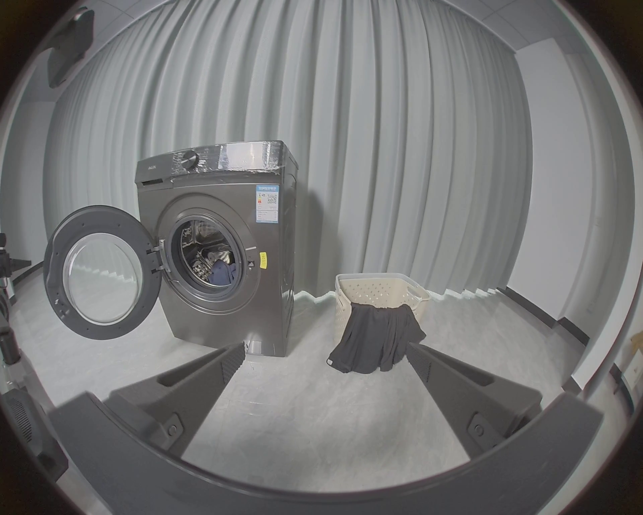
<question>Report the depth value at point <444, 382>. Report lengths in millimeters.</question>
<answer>61</answer>
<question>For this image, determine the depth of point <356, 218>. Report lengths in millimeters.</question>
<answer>1058</answer>
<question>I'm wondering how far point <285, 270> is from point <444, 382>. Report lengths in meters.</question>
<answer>0.601</answer>
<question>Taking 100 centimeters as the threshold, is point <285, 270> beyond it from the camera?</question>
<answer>No.</answer>
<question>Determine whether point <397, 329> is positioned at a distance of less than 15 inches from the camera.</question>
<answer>No.</answer>
